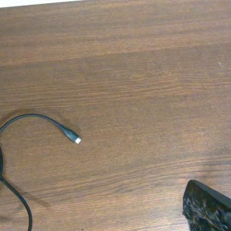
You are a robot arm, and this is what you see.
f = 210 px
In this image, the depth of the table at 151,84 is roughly 17.3 inches.
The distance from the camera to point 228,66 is 18.8 inches.
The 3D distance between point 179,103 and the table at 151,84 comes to 2.6 inches.
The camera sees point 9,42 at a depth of 16.6 inches.
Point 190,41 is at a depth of 19.0 inches.
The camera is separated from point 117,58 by 17.5 inches.
